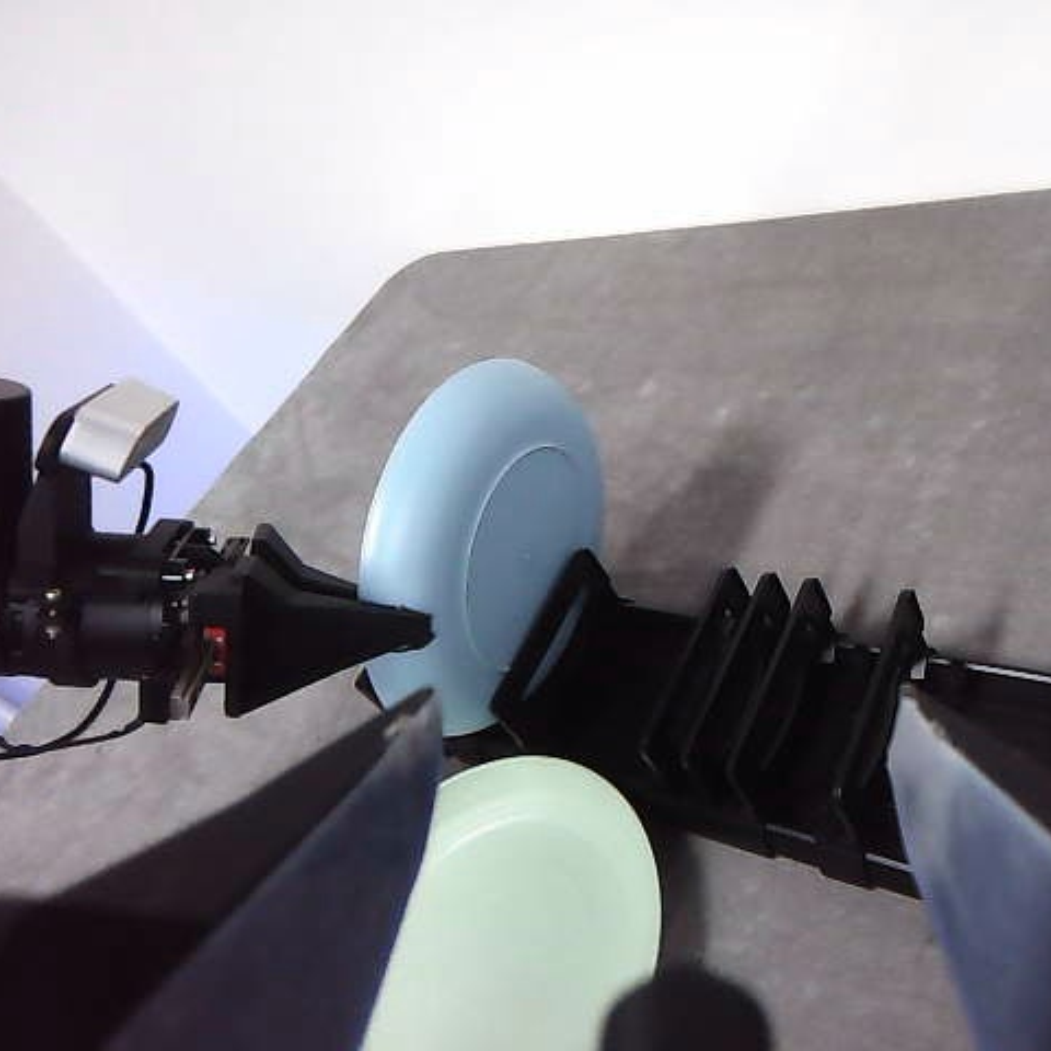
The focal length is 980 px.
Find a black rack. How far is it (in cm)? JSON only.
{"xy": [736, 721], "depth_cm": 44.3}
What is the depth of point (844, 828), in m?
0.418
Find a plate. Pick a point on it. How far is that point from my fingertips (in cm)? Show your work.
Where the fingertips would meet: pixel (669, 712), depth ~ 13.4 cm
Plate: pixel (489, 493), depth ~ 47.6 cm
Forward = object depth - fingertip depth = 47.6 - 13.4 = 34.2 cm
Right of the fingertips ~ -8.7 cm
Down from the fingertips ~ -4.0 cm
Total distance = sqrt(forward**2 + right**2 + down**2) = sqrt(34.2**2 + (-8.7)**2 + (-4.0)**2) = 35.5 cm
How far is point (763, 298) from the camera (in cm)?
76.4
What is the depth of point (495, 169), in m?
0.938
